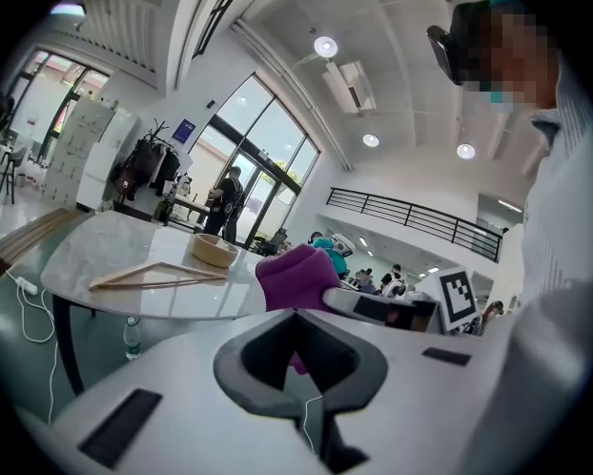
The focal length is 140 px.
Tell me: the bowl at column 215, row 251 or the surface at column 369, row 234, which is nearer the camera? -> The bowl at column 215, row 251.
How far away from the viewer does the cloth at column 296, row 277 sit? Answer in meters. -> 0.181 m.
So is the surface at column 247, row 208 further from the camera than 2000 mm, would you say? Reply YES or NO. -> YES.
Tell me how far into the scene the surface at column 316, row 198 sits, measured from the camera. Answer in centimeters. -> 528.2 cm.
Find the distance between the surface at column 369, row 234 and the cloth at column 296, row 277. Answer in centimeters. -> 519.3 cm.
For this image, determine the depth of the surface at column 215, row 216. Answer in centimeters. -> 184.1 cm.
